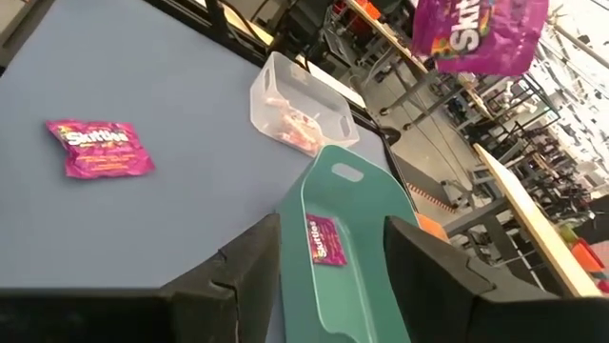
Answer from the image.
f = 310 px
### From the camera's perspective, should a hand pushing the magenta-pink packet at 107,151 sideways toward the gripper start on its left or right side?
Left.

### From the camera's viewpoint, on which side of the magenta packet at 324,239 is the magenta-pink packet at 107,151 located: left or right?
Left.

### Does the magenta-pink packet at 107,151 fail to be nearer the camera than the magenta packet at 324,239?
No.

### If the two objects were slid sideways until they lined up along the camera's line of sight, which would be blocked from view, the magenta-pink packet at 107,151 or the magenta packet at 324,239?
The magenta packet.

